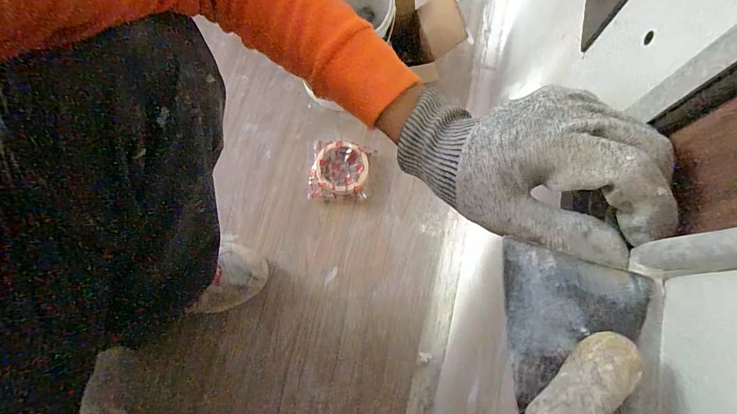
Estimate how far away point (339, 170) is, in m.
0.693
